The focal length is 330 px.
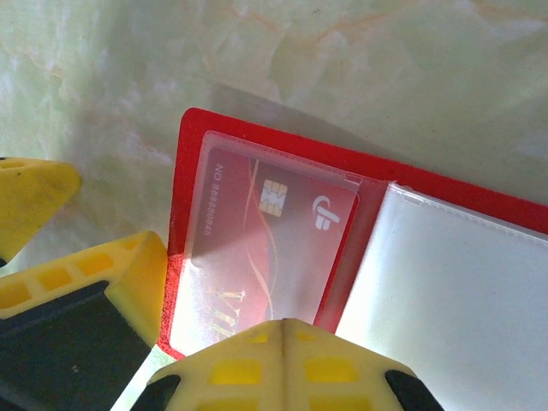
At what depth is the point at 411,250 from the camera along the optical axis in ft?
0.315

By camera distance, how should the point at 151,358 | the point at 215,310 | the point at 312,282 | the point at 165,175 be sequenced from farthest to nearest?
the point at 151,358
the point at 165,175
the point at 215,310
the point at 312,282

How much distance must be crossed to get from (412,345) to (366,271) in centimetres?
2.7

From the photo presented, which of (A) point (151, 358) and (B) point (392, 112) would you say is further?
(A) point (151, 358)

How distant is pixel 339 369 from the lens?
71 millimetres

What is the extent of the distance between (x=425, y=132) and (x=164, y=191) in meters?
0.114

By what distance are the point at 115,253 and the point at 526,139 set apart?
127 mm

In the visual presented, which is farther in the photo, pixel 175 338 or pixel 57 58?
pixel 57 58

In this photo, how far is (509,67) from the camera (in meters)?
0.082

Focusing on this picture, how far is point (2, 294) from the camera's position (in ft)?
0.305

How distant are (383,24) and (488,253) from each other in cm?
7.1

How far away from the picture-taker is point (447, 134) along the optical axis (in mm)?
91

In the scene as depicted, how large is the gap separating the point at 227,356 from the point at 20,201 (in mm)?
170

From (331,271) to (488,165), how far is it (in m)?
0.053

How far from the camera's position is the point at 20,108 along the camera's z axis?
0.741ft

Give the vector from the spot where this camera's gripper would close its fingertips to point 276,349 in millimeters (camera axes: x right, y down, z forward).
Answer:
(-2, -5, -20)

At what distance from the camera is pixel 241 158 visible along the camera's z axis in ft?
0.369

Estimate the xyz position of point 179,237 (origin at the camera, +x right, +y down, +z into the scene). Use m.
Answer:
(-0.039, 0.013, 0.133)

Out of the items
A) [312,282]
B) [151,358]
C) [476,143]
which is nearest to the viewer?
[476,143]

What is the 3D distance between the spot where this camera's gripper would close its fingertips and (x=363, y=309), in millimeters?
28

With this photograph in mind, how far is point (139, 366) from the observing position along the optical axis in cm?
11.8

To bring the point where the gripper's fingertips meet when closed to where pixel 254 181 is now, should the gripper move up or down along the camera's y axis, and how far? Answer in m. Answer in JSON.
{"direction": "up", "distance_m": 0.044}

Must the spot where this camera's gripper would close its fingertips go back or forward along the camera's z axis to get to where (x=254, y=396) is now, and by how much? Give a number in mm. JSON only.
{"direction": "back", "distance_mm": 35}

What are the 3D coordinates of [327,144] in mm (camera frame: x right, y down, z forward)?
(15, -18, 100)

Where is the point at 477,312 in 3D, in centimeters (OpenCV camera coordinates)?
(5.5, 2.9, 9.1)

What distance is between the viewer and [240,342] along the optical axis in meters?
0.077

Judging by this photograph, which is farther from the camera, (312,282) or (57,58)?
(57,58)
